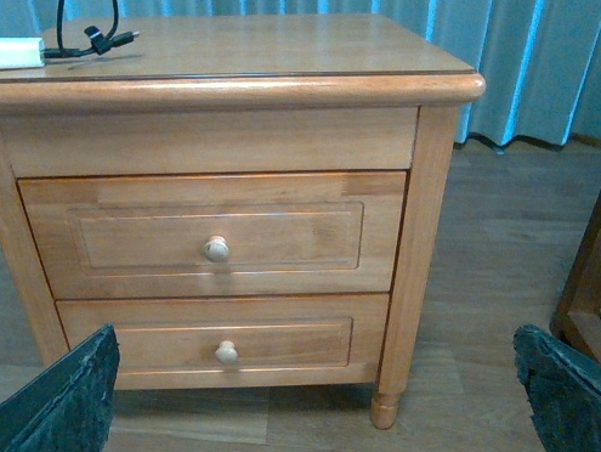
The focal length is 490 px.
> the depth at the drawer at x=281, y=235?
~485 millimetres.
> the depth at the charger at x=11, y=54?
~398 millimetres.
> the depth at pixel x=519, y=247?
~1101 millimetres.
